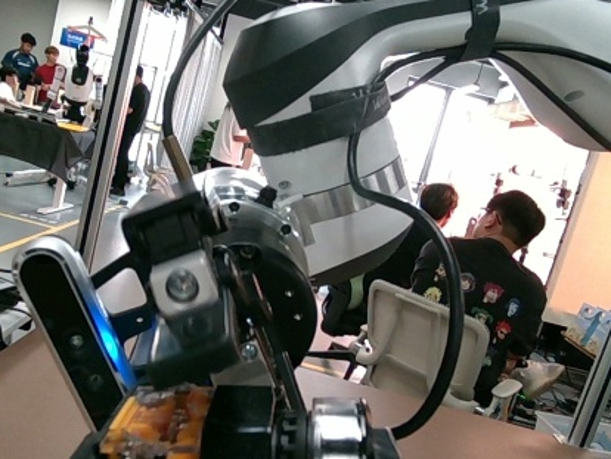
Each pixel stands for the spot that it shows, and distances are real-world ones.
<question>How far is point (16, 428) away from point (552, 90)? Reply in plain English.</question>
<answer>From point (16, 428) to point (552, 90) it is 78.5 centimetres.</answer>
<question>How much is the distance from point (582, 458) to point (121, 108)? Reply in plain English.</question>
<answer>The real-world distance between point (582, 458) and point (121, 108) is approximately 122.2 centimetres.</answer>
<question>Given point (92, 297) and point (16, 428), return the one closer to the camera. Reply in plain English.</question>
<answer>Looking at point (92, 297) and point (16, 428), the camera sits closer to point (92, 297).</answer>
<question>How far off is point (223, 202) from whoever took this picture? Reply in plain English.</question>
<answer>The range from the camera to point (223, 202) is 29.2 centimetres.</answer>
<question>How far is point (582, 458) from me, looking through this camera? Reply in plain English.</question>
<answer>The depth of point (582, 458) is 124.6 centimetres.</answer>
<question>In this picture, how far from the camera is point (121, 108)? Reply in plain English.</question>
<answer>Point (121, 108) has a depth from the camera of 114.7 centimetres.</answer>
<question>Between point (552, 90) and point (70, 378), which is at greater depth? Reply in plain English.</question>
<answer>Checking point (552, 90) against point (70, 378), the farther from the camera turns out to be point (552, 90).</answer>
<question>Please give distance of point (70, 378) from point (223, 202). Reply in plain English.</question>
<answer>The segment joining point (70, 378) and point (223, 202) has a length of 12.3 centimetres.</answer>
